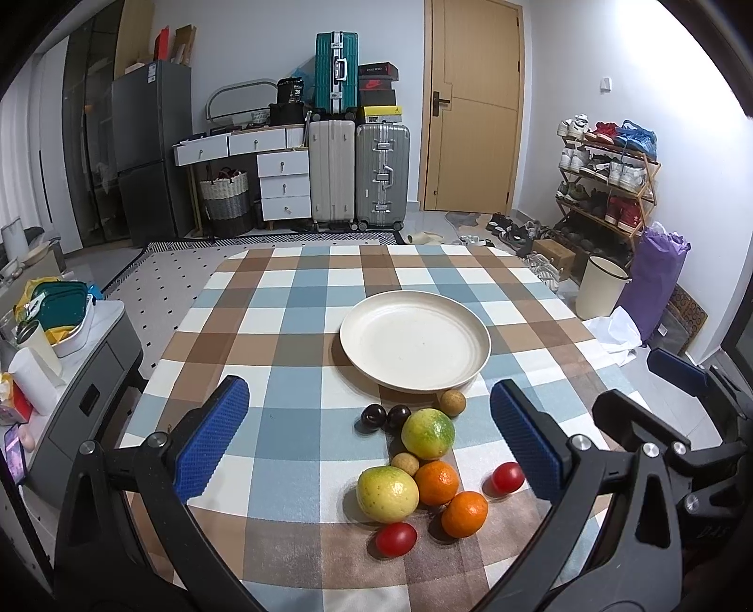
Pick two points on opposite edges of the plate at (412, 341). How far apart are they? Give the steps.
Real span ≈ 19.6 cm
Edges: (340, 337), (490, 346)
Apparent span = √((490 - 340)² + (346 - 337)²) = 150 px
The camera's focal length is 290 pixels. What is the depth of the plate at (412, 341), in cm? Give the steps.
Depth = focal length × real span / apparent span = 290 × 19.6 / 150 = 37.9 cm
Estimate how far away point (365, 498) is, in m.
0.179
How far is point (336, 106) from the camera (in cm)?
155.4
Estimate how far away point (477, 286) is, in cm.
52.2
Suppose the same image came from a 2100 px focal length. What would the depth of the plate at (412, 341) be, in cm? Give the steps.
Depth = focal length × real span / apparent span = 2100 × 19.6 / 150 = 274.4 cm
